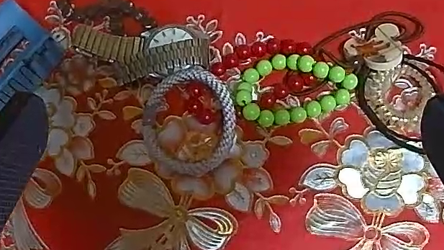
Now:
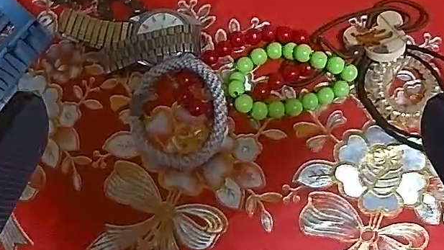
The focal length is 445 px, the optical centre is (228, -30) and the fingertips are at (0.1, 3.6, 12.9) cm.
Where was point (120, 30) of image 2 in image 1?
[132, 45]
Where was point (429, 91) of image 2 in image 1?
[425, 97]
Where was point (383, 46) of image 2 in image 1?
[382, 56]
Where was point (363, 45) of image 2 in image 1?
[363, 56]
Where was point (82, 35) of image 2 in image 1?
[95, 50]
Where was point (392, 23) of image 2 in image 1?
[389, 34]
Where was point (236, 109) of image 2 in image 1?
[244, 117]
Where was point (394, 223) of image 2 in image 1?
[396, 222]
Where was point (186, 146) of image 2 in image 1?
[197, 153]
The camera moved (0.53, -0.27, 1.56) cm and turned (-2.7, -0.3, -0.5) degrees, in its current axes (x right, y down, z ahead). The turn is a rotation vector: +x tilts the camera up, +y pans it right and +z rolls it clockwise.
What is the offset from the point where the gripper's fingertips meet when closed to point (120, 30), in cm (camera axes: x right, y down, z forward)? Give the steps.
Match in image 1: (132, 45)
Lens distortion: small
Corrected for the turn = (132, 45) rotated by (2.7, 0.3, 0.5) degrees = (135, 23)
Shift in x = 135 - 120 = 15 px
Pixels from centre = 135 - 228 = -93 px
Depth = (focal length × move right - pixels from centre × move ahead) / shift = (445 × 0.53 - (-93) × 1.56) / 15 = (235.85 - (-145.08)) / 15 = 380.93 / 15 = 25.4 cm
Right of the camera ≈ -6.3 cm
Down from the camera ≈ 3.5 cm
Offset = (right, down, depth) - fingertips = (-6.3, 3.5, 25.4) - (0.1, 3.6, 12.9) = (-6.4, -0.1, 12.5) cm
Would closing now pinch that exact spot? no
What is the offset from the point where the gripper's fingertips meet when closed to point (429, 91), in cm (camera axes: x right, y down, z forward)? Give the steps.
Match in image 1: (425, 97)
Lens distortion: too large to triangulate
Depth ≈ 22.4 cm
Right of the camera ≈ 11.2 cm
Down from the camera ≈ 6.7 cm
Offset = (right, down, depth) - fingertips = (11.2, 6.7, 22.4) - (0.1, 3.6, 12.9) = (11.1, 3.1, 9.5) cm
Would closing now pinch that exact spot? no
